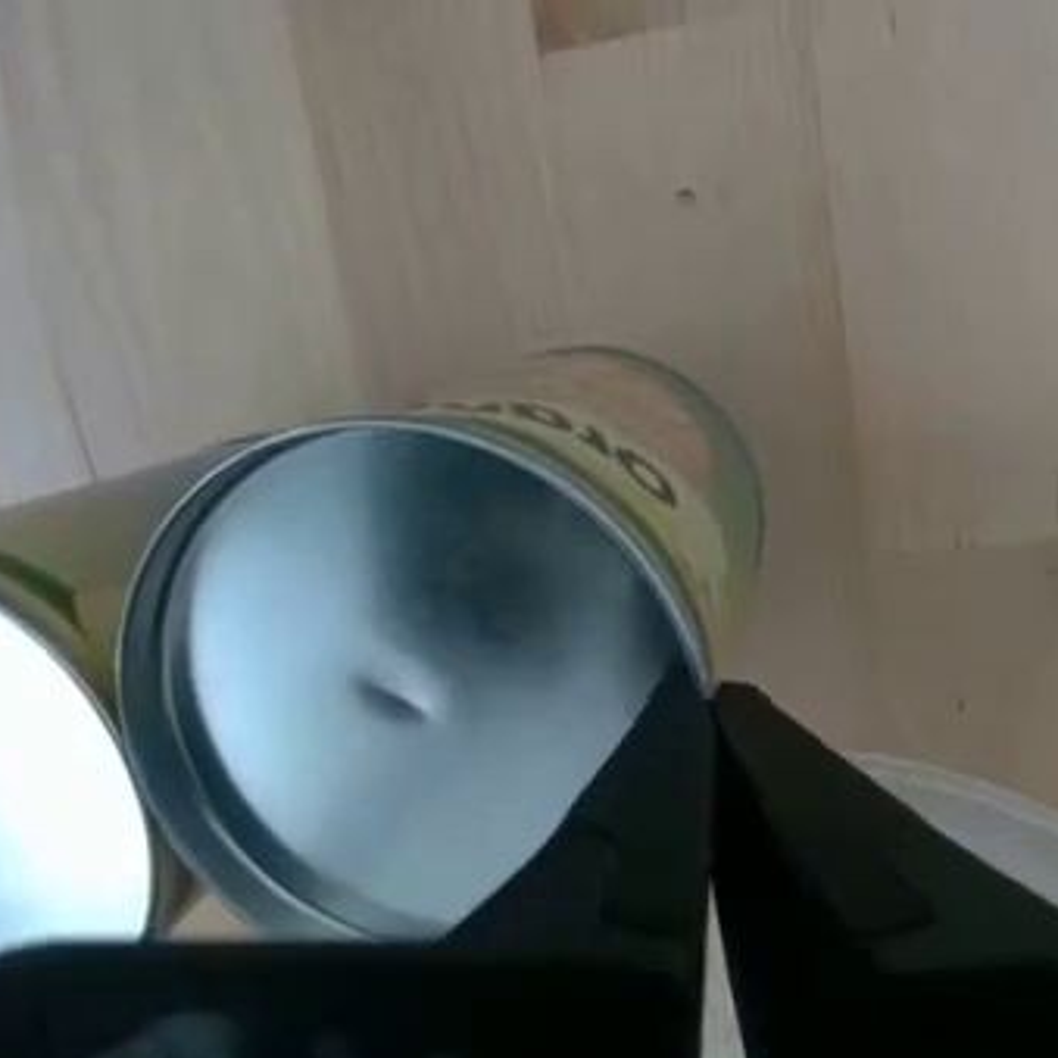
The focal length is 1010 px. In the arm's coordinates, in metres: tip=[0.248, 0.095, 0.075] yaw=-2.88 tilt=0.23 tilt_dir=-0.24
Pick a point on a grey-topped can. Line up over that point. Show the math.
Grey-topped can: at (404, 672)
Spot straight below the gripper: (771, 547)
Gap right in the image ~ -0.035 m
Gap up in the image ~ 0.006 m (measured in the arm's xy plane; from this camera angle, the point appears below the landing spot)
Image right, in the arm's axes = (cos(yaw), sin(yaw)) = (cos(-2.88), sin(-2.88)) = (-0.966, -0.259)
Image up, in the arm's axes = (-sin(yaw), cos(yaw)) = (0.259, -0.966)
Move = gap right * image right + gap up * image up = -0.035 * (-0.966, -0.259) + 0.006 * (0.259, -0.966) = (0.035, 0.003) m
New position = tip + move = (0.248, 0.095) + (0.035, 0.003) = (0.283, 0.098) m
Length of the move = sqrt(0.035**2 + 0.003**2) = 0.035 m
Lined up already (within 0.02 m)? 0.035 >= 0.02, so no
